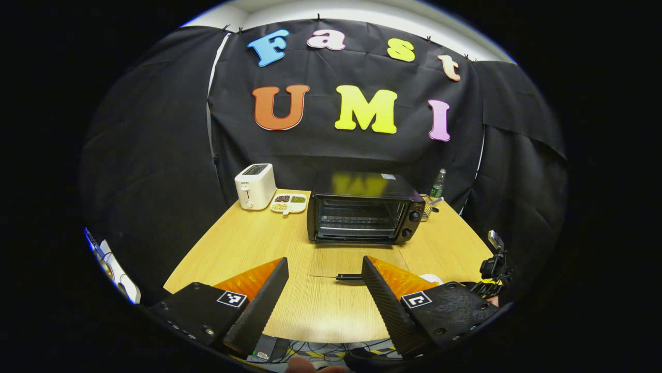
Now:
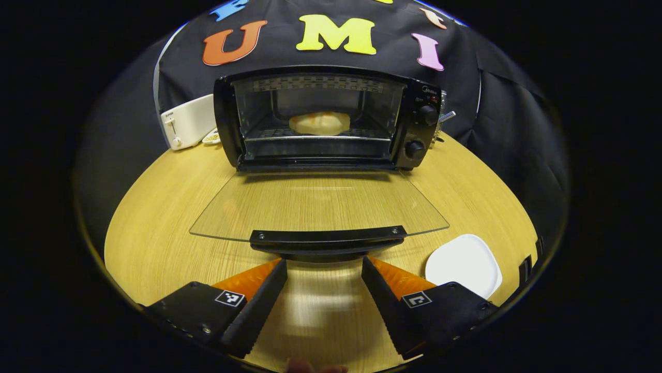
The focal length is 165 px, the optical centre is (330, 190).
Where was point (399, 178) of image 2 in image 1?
[397, 247]
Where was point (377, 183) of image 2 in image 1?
[385, 250]
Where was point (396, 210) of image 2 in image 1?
[392, 264]
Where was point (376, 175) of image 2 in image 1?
[385, 246]
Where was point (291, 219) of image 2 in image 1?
[344, 268]
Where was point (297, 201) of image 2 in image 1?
[346, 259]
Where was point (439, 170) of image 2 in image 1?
[425, 239]
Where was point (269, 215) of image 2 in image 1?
[333, 265]
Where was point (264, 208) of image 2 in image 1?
[330, 262]
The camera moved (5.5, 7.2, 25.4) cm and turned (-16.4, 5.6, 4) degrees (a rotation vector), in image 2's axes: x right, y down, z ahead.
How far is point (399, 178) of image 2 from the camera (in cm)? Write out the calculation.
In image 1: (397, 247)
Lens distortion: too large to triangulate
Depth ≈ 26.3 cm
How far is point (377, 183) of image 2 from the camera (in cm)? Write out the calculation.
In image 1: (385, 250)
Lens distortion: too large to triangulate
Depth ≈ 25.3 cm
